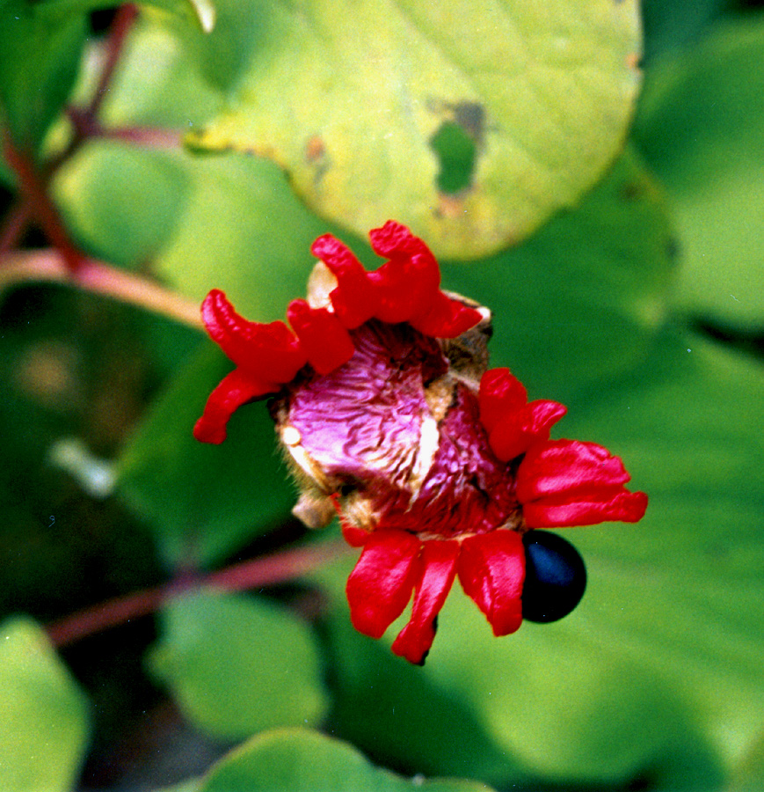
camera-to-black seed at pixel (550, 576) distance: 10 cm
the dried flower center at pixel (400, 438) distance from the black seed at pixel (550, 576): 2 cm
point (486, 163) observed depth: 12 cm
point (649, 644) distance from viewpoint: 15 cm
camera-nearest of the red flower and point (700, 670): the red flower
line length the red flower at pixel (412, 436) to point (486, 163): 3 cm
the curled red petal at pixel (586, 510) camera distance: 10 cm
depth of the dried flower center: 11 cm
